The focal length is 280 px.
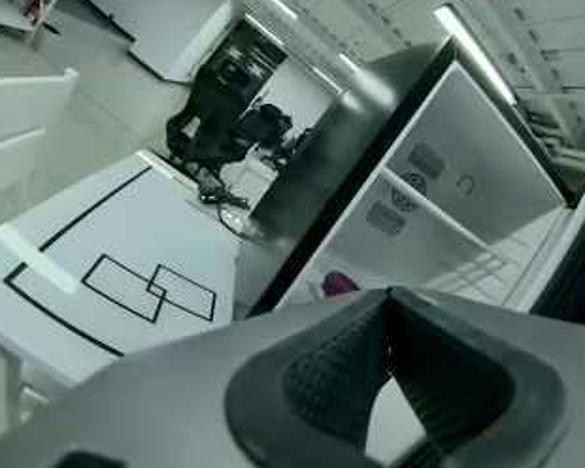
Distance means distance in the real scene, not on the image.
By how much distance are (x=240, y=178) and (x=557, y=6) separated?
3426 millimetres

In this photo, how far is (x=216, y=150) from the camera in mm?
2209

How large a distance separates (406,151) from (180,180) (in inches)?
21.17

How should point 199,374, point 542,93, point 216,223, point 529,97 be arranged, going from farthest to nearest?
point 529,97 > point 542,93 > point 216,223 > point 199,374

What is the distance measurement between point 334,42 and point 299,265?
449.5cm

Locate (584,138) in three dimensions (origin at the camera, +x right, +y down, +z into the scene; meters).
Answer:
(3.078, -0.842, 1.904)

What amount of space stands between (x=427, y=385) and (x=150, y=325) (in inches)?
13.01

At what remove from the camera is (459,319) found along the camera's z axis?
0.079 metres

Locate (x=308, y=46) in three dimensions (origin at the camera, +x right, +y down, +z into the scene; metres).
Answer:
(0.103, -2.797, 3.746)

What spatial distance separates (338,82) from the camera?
12.763 feet

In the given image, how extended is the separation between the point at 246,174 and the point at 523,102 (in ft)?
10.977

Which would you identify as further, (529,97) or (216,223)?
(529,97)

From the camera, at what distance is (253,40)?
3675 mm

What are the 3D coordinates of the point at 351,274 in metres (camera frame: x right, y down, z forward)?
(0.118, 0.086, 0.595)

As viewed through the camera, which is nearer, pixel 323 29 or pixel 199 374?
pixel 199 374

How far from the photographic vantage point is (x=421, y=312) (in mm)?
90

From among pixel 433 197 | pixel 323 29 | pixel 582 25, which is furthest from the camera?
pixel 323 29

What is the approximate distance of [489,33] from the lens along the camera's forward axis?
172.2 centimetres

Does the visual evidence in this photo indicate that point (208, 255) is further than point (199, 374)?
Yes

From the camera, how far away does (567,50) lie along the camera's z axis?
1.225 metres

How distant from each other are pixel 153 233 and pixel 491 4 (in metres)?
2.483

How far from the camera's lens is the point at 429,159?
0.498 m

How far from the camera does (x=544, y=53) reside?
1.453m
